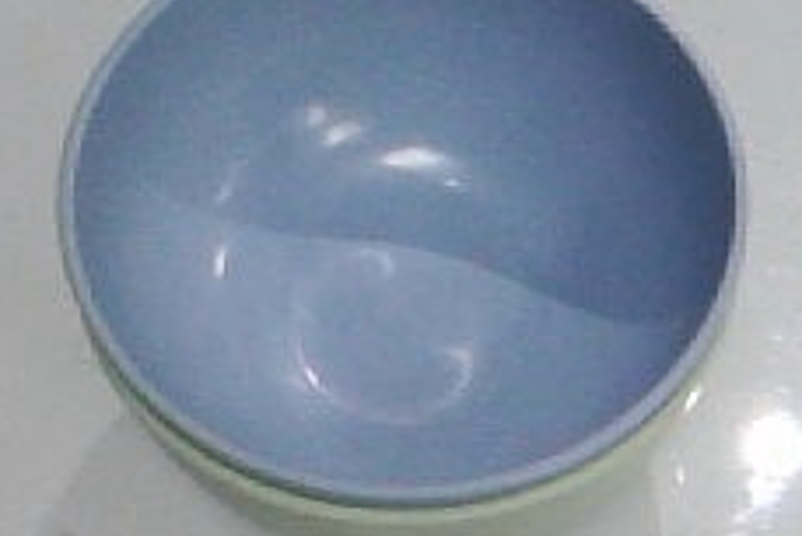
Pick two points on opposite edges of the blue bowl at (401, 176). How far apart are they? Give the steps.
Real size ~ 13.4 cm
Edges: (63, 240), (736, 184)
Apparent size = sqrt((736 - 63)**2 + (240 - 184)**2) = 675 px
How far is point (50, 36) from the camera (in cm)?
45.9
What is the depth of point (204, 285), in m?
0.380
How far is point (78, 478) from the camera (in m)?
0.392
